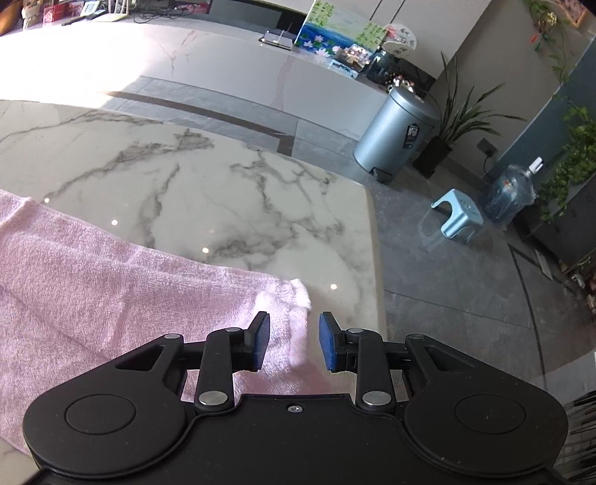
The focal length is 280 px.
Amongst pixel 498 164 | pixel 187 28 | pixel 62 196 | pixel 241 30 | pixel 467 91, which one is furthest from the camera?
pixel 498 164

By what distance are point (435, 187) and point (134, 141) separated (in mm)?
1471

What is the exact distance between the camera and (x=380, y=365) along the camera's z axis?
7.1cm

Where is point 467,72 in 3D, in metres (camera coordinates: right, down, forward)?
(0.918, -0.966, 1.058)

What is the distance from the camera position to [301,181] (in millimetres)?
351

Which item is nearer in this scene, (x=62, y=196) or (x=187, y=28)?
(x=62, y=196)

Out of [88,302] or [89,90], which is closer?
[88,302]

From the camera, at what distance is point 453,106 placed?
1.156m

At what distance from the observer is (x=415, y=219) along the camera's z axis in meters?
1.117

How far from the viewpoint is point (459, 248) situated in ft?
3.767

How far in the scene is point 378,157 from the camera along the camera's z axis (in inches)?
43.71

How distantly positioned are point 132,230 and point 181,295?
8.9 cm

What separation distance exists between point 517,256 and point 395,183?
43.31 inches

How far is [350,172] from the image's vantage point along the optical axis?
3.659 ft

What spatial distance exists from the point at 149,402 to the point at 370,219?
1.140ft

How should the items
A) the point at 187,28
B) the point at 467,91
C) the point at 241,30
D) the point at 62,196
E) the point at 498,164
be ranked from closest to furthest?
the point at 62,196, the point at 187,28, the point at 241,30, the point at 467,91, the point at 498,164

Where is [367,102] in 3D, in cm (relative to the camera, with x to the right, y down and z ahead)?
(31.9, -68.1, 110.9)

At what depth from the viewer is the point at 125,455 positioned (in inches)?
1.31

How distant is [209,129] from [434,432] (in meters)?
1.111

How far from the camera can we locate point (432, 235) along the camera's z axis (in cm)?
110.8

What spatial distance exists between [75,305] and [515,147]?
7.059ft

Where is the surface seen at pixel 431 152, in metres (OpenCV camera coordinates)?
(0.715, -0.532, 1.300)
